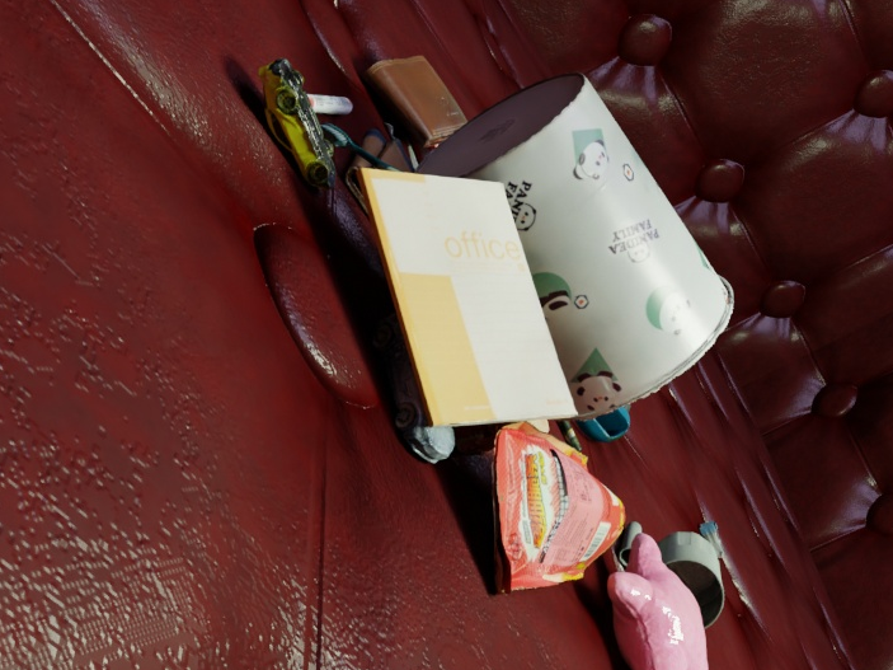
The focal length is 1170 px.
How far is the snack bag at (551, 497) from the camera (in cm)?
93.4
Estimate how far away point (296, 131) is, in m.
0.87
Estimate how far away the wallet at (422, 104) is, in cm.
124.7
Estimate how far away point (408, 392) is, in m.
0.84
